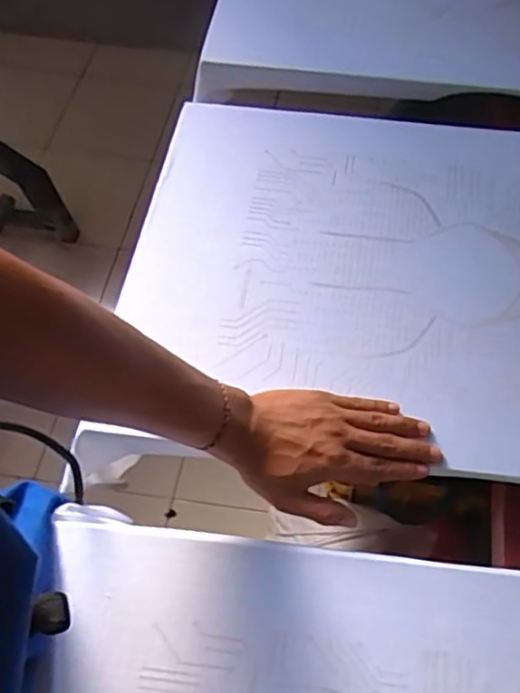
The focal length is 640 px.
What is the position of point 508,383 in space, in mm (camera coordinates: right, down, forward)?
(233, 34, 571)

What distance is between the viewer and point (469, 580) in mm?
486

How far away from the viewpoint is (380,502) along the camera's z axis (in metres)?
1.111

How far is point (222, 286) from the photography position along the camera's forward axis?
2.094 feet

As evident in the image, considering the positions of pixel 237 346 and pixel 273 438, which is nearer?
pixel 273 438

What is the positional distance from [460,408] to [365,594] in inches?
7.04

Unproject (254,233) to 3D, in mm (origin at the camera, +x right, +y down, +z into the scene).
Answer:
(-3, -118, 664)

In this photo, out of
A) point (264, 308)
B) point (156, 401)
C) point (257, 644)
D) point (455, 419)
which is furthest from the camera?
point (264, 308)

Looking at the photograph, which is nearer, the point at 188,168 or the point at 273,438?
the point at 273,438

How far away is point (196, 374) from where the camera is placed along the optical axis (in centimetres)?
48.1

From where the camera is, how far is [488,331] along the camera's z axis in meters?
0.599

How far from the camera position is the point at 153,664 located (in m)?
0.492

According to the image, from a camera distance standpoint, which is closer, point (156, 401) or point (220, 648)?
point (156, 401)

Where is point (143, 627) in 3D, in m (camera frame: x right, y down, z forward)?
(-0.084, 0.210, 0.505)

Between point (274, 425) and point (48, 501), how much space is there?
0.199m

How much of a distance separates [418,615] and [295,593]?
96 millimetres

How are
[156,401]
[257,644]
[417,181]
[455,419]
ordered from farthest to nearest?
[417,181], [455,419], [257,644], [156,401]

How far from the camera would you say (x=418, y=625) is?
47.9 centimetres

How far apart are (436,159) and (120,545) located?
50.5 cm

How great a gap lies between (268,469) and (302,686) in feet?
0.516

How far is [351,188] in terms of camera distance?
682mm

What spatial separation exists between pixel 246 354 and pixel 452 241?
0.805 ft

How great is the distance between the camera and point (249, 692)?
1.566ft
